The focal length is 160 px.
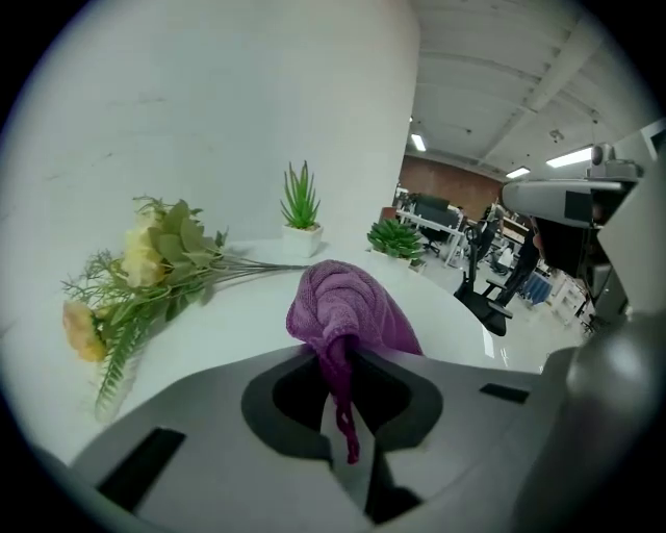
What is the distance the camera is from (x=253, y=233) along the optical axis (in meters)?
0.379

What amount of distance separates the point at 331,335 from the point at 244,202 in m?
0.369

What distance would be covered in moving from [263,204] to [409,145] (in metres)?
5.230

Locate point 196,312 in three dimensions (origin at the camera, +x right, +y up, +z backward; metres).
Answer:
(-0.139, -0.048, -0.122)

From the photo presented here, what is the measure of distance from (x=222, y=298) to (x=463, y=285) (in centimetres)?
170.5

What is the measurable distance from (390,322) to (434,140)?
5.010 meters

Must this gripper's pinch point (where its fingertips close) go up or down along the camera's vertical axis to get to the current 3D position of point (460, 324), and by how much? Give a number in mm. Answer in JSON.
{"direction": "down", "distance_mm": 22}

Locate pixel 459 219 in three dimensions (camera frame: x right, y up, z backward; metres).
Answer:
(2.254, 0.840, -2.371)

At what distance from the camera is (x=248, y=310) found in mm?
141

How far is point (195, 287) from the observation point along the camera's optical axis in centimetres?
13.1

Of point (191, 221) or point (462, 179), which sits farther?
point (462, 179)

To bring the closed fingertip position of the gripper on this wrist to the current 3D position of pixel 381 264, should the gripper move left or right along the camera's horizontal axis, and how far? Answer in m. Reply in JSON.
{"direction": "right", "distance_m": 0.050}

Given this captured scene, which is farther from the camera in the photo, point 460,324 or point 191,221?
point 460,324

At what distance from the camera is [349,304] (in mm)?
108

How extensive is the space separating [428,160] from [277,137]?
17.082 ft

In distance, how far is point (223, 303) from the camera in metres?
0.141

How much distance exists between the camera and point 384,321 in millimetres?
112

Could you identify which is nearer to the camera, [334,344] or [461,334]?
[334,344]

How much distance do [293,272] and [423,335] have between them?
0.173m

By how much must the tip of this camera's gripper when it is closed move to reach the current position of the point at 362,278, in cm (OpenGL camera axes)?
(1.3, 4.3, -1.0)

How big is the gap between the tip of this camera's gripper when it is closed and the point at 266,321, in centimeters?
7.7

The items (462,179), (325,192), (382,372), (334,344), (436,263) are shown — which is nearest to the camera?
(382,372)

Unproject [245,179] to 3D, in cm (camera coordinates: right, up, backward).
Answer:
(-20.6, 19.5, -30.3)

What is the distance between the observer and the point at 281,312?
148 millimetres

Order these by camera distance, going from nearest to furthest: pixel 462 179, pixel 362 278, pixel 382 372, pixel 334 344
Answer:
pixel 382 372
pixel 334 344
pixel 362 278
pixel 462 179

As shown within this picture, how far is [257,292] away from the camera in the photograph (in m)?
0.165

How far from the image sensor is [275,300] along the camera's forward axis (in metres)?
0.160
